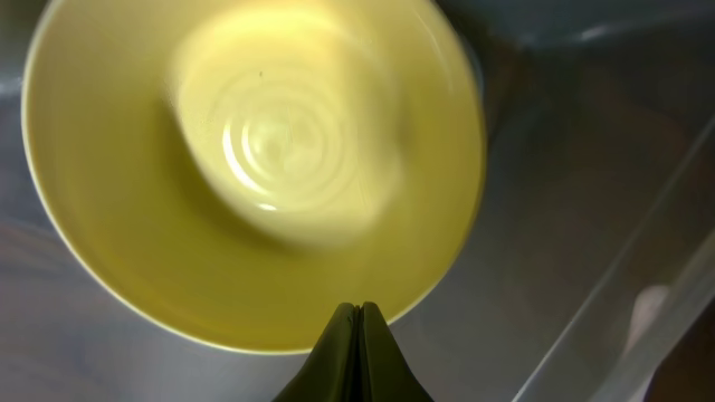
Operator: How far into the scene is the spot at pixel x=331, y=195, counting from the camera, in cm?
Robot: approx. 15.6 cm
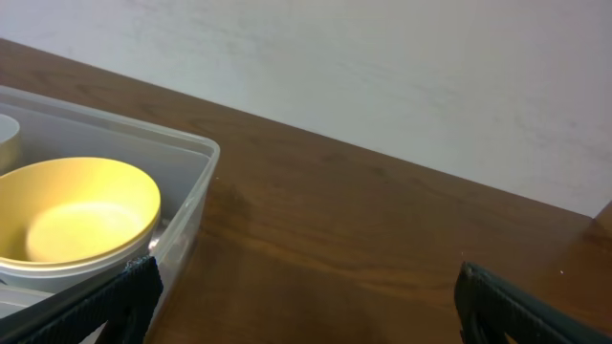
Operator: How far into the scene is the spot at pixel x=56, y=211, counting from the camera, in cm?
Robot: approx. 26.5 cm
